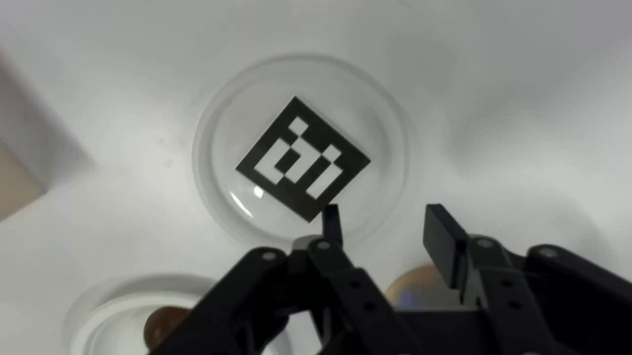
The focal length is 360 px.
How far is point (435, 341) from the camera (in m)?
0.084
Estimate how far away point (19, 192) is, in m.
0.206
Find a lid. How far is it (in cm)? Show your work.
Pixel: (301, 146)
Edge pixels: (193, 157), (407, 146)
Size in pixels = √((407 − 193)² + (157 − 146)²) = 214 px
True size ≈ 12.4 cm
Distance from the camera = focal length × true size / size in pixels = 360 × 12.4 / 214 = 20.9 cm
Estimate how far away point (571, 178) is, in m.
0.211
